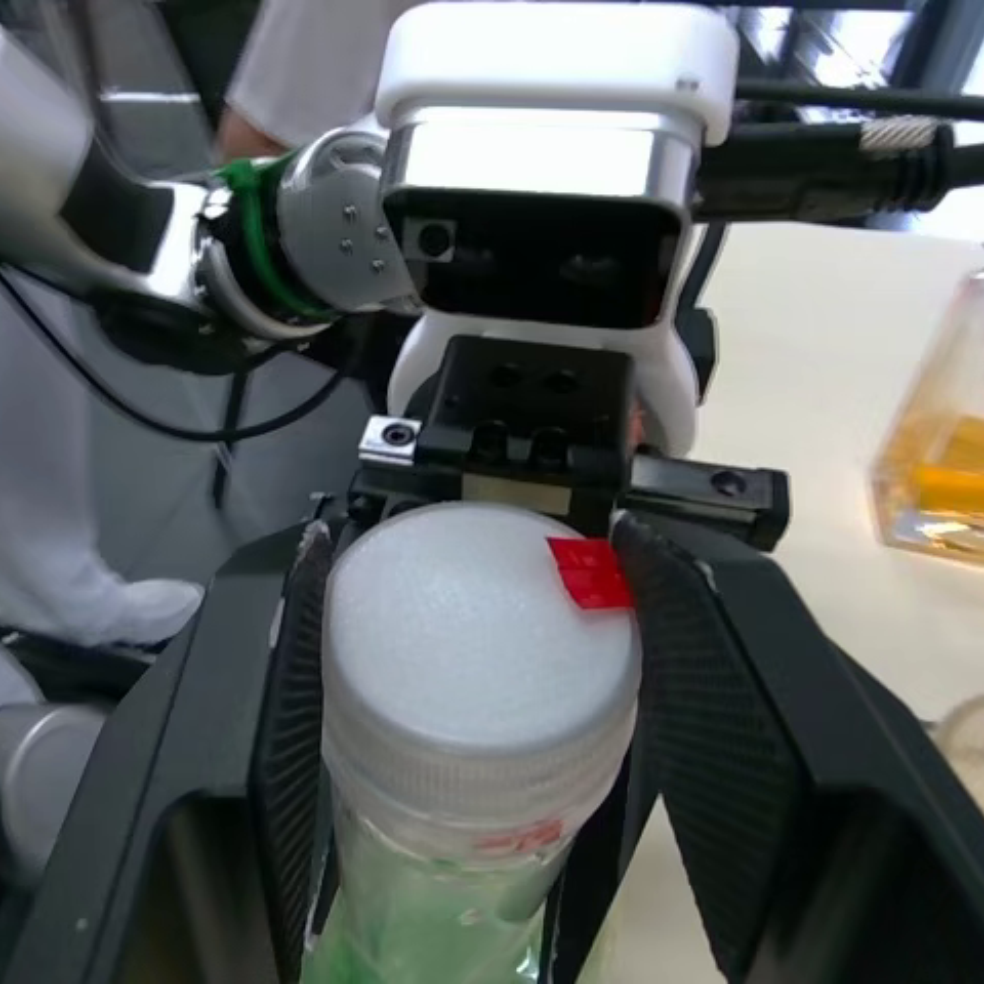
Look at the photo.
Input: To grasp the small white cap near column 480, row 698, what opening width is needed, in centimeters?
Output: Around 3.5 cm across.
